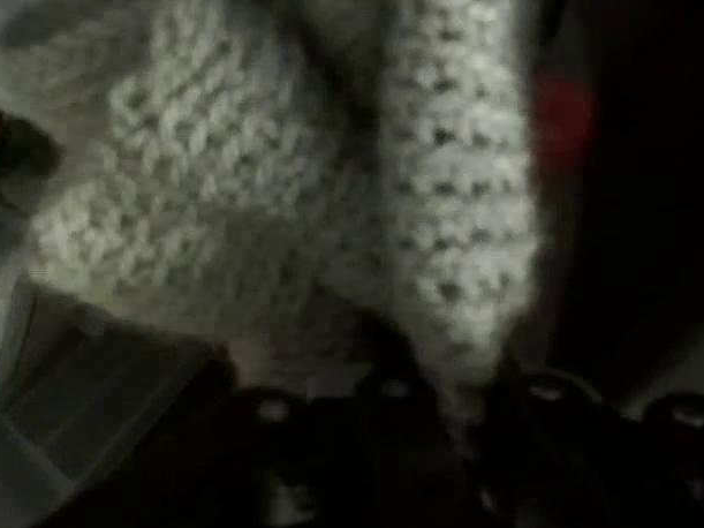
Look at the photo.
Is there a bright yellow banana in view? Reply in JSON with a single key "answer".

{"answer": "no"}

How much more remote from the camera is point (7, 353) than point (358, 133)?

The additional distance from the camera to point (7, 353), beyond point (358, 133), is 25.9 centimeters.

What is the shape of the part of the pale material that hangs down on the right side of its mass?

It is a long, upright strip that narrows toward the bottom.

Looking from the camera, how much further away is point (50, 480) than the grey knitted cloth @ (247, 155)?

Along the depth axis, point (50, 480) lies beyond the grey knitted cloth @ (247, 155) by 31.1 centimeters.

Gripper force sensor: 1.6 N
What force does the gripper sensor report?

1.6 N

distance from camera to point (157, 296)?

The camera sees point (157, 296) at a depth of 13.1 centimeters.

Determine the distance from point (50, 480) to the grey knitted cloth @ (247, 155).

A string stretched from point (50, 480) to the grey knitted cloth @ (247, 155) would measure 36.6 centimeters.

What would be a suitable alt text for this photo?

A blurry close-up of a pale grey knitted item above dark gripper parts in a dimly lit scene.

